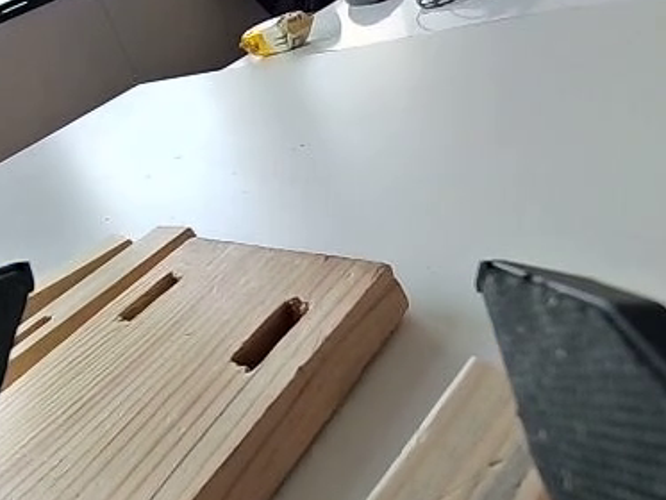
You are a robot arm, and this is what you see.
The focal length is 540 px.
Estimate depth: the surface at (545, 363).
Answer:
Approx. 0.080m
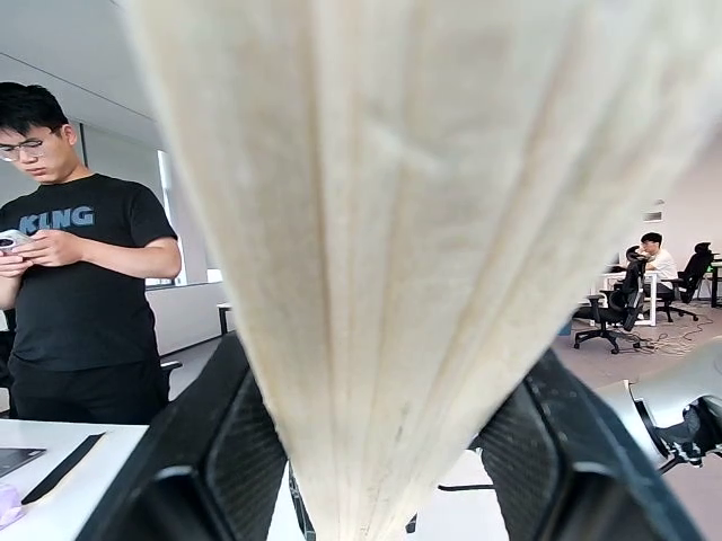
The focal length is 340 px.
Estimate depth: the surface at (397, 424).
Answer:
Approx. 0.063m
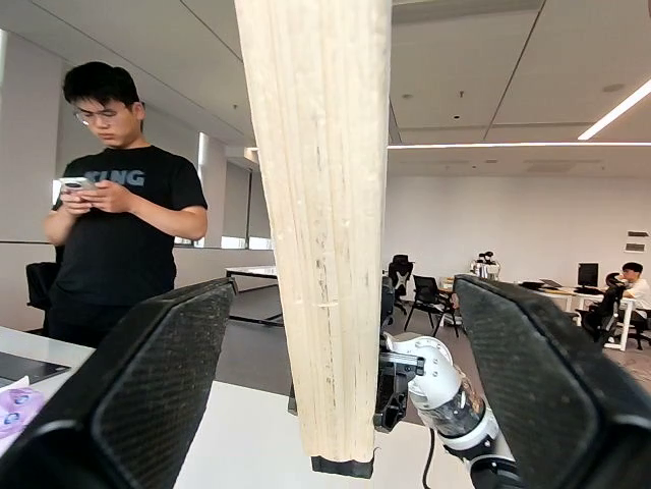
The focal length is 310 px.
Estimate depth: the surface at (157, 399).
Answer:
Approx. 0.061m
